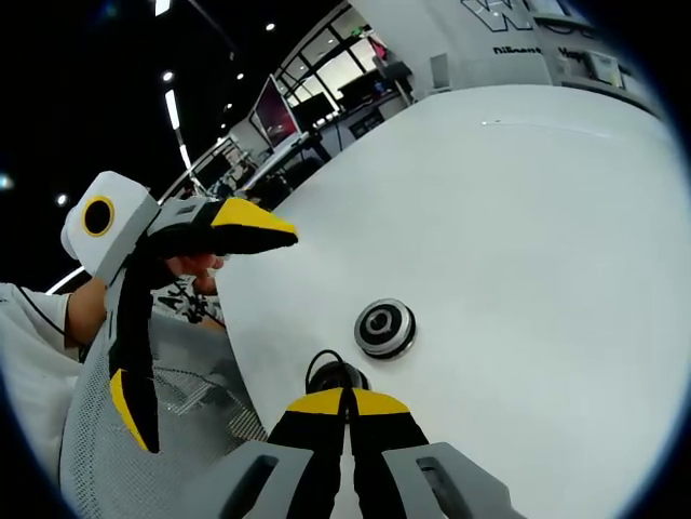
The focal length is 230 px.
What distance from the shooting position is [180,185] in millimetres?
4132

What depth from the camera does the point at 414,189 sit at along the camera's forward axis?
0.924 feet

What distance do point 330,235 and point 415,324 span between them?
0.655ft

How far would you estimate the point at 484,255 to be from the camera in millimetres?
162

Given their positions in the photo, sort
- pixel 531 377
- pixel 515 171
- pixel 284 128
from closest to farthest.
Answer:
1. pixel 531 377
2. pixel 515 171
3. pixel 284 128

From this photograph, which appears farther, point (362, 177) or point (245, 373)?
point (362, 177)

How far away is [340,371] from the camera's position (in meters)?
0.14

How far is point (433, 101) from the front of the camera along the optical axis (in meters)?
0.68

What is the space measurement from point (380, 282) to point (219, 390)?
0.718 ft

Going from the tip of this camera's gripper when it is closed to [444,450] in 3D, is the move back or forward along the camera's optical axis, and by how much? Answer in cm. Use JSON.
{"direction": "back", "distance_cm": 7.7}

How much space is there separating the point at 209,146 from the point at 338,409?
6.03 m

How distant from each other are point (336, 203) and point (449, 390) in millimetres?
335

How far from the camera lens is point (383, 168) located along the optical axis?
15.13 inches

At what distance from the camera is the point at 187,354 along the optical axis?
0.23 meters

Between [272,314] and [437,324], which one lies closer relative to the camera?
[437,324]

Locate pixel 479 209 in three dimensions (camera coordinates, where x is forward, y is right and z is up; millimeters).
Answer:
(196, 133, 67)

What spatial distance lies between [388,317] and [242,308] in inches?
9.86

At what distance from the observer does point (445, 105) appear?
54.9cm

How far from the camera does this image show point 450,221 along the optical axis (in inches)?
8.21

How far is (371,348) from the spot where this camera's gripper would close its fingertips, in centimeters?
2.7

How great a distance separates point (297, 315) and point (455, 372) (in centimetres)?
16.8

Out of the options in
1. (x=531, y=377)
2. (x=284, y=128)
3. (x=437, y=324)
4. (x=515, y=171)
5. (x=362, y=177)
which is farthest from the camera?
(x=284, y=128)

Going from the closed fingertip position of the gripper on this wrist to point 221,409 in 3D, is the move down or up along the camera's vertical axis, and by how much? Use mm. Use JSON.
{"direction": "down", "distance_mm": 80}

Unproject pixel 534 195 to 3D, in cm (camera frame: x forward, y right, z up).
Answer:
(16.5, 19.1, 8.3)

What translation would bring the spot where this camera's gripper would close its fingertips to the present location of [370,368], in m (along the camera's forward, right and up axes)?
(0.029, 0.012, -0.004)

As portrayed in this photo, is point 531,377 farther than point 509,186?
No

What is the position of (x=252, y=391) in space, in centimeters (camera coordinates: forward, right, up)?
(19.6, -9.7, -11.7)
